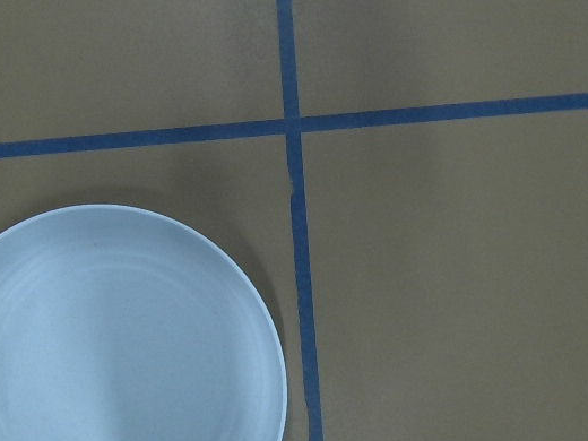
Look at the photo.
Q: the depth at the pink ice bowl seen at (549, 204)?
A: no pink ice bowl in this image
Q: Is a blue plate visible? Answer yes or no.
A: yes
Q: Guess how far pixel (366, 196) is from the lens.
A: 34.3 centimeters
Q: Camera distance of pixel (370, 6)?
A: 34.7 centimeters
